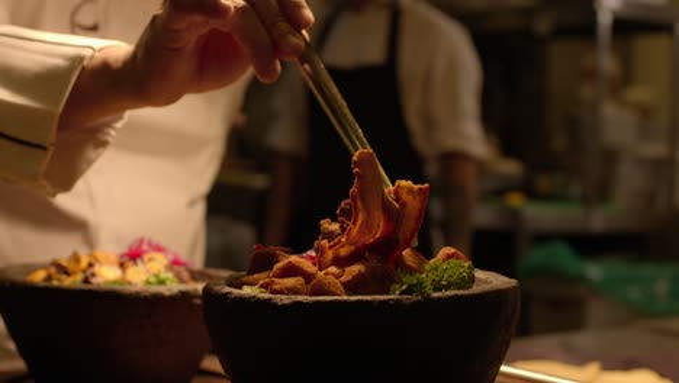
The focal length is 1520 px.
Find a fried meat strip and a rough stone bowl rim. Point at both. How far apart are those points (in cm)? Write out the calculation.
Fried meat strip: at (375, 218), depth: about 98.7 cm
Rough stone bowl rim: at (366, 298), depth: about 93.6 cm
Difference in the image plane: about 4.9 cm
Depth difference = 98.7 - 93.6 = 5.1 cm
Distance = sqrt(difference in the image plane^2 + depth difference^2) = sqrt(4.9^2 + 5.1^2) = 7.1 cm
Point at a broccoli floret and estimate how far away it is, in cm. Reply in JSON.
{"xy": [435, 279], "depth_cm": 97.2}
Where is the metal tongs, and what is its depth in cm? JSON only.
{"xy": [334, 103], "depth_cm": 106.6}
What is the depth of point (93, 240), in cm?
154.2
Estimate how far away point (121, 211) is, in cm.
157.7
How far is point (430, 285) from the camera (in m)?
0.96
